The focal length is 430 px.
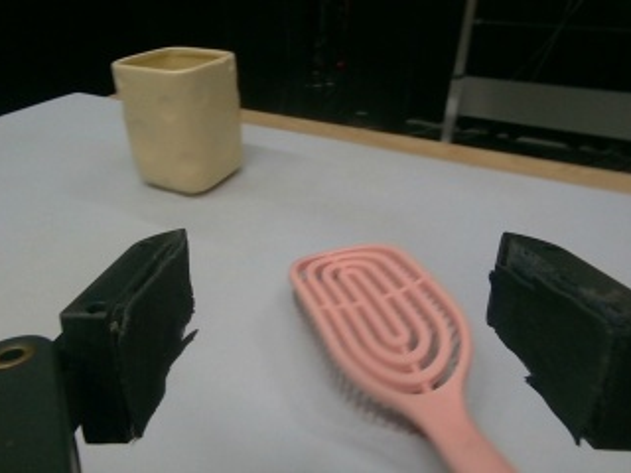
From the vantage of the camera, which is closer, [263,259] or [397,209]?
[263,259]

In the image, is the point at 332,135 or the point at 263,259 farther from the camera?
the point at 332,135

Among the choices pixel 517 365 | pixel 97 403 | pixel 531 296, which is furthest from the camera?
pixel 517 365

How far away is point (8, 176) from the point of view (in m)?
0.42

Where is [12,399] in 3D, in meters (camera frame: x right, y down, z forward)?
(-0.038, 0.020, 0.052)

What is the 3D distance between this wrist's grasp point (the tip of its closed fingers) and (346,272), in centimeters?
14.2

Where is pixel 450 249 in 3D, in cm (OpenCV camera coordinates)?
(9.9, 0.9, 32.1)

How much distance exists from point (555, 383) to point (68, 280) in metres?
0.30

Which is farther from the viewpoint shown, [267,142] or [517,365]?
[267,142]

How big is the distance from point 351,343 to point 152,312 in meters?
0.14

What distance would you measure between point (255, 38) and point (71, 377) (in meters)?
1.66

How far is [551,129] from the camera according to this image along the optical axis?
1.61 metres

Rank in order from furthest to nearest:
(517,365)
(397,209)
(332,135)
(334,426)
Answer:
(332,135) → (397,209) → (517,365) → (334,426)

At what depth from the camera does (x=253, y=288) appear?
0.929 feet

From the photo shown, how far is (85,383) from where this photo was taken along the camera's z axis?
0.07 metres

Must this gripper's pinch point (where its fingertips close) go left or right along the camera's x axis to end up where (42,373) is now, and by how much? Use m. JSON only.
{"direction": "left", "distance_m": 0.041}

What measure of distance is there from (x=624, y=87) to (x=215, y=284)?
5.741 ft

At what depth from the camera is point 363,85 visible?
189.0 cm

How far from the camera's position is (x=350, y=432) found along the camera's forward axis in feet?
0.66

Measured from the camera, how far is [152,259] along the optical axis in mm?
81

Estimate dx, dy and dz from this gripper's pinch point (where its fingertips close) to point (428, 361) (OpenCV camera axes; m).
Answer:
(0.050, 0.053, 0.094)

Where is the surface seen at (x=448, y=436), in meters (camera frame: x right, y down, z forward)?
(0.054, 0.082, 0.177)

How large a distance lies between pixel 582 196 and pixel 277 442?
34.6cm

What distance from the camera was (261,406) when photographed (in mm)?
212

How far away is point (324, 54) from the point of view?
1.84 metres

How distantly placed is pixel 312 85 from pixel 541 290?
183.9 cm

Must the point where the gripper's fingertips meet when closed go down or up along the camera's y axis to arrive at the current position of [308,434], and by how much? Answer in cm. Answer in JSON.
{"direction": "down", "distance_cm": 8.6}
